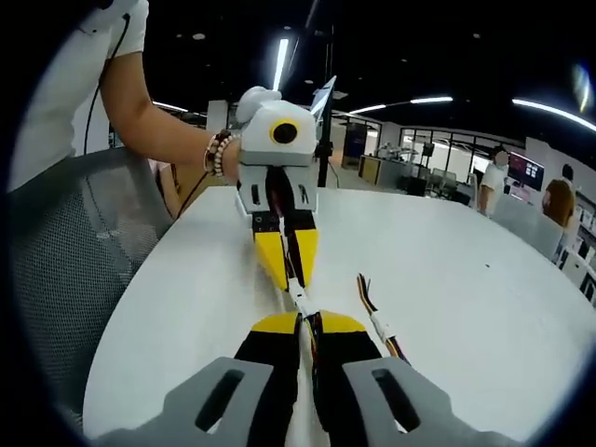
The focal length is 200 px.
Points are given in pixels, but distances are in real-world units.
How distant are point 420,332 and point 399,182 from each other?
5115 mm

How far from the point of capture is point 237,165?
222 mm

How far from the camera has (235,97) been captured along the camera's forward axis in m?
4.69

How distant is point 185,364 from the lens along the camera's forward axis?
102 mm

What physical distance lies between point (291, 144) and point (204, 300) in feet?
0.58

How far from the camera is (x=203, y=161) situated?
9.52 inches

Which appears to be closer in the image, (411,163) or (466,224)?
(466,224)

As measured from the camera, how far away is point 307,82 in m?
4.09

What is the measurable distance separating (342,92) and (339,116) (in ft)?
2.98

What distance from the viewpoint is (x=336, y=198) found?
555 millimetres

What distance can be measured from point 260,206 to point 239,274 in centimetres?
9.4

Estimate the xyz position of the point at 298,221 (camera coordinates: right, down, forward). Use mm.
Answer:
(-6, -5, 174)

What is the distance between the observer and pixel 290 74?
3.67 metres

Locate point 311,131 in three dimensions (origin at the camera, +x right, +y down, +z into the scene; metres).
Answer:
(0.006, -0.091, 0.174)

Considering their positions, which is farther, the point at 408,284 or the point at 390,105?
the point at 390,105

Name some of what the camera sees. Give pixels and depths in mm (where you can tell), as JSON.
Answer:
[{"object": "white connector", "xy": [298, 299], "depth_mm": 137}, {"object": "grey mesh chair", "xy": [65, 270]}]

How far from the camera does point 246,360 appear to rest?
60 millimetres

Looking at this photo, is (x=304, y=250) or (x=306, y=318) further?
(x=304, y=250)
